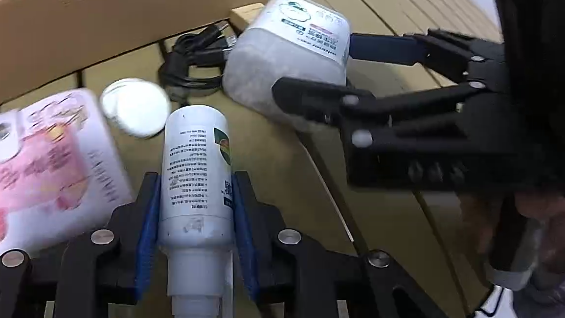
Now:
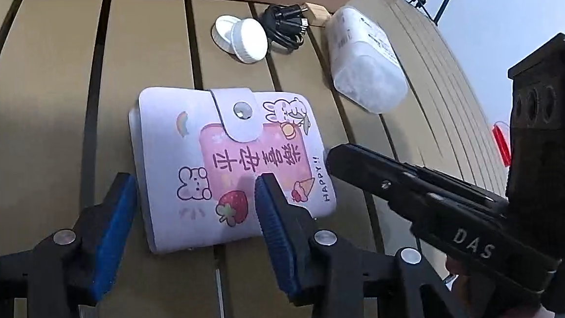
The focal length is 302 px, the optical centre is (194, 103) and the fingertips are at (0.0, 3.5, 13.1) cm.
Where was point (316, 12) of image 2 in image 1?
[248, 16]
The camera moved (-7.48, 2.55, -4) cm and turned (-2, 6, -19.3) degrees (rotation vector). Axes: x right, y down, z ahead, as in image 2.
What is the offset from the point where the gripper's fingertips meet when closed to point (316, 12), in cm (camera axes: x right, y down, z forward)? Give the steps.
Same point in image 1: (248, 16)
Lens distortion: too large to triangulate
Depth ≈ 25.6 cm
Right of the camera ≈ 11.4 cm
Down from the camera ≈ -8.4 cm
From the fingertips = (right, down, depth) − fingertips = (11.4, -8.4, 25.6) − (0.0, 3.5, 13.1) = (11.4, -11.9, 12.5) cm
Between the fingers? no
